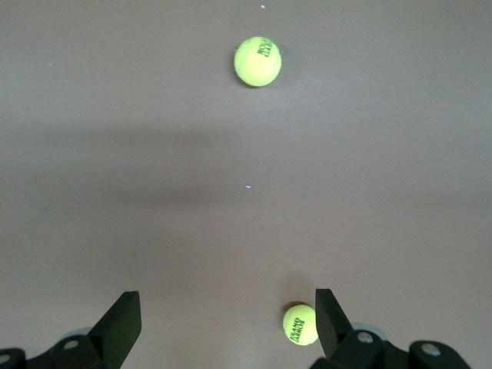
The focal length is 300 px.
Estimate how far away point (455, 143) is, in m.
0.514
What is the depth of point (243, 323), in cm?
58.3
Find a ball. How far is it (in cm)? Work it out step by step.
Pixel: (300, 323)
Edge pixels: (297, 305), (301, 345)
Apparent size = √((301 − 297)² + (345 − 305)²) = 40 px
Physical size ≈ 6.8 cm
Distance from the camera = focal length × physical size / apparent size = 300 × 6.8 / 40 = 51.0 cm
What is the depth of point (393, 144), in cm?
51.0
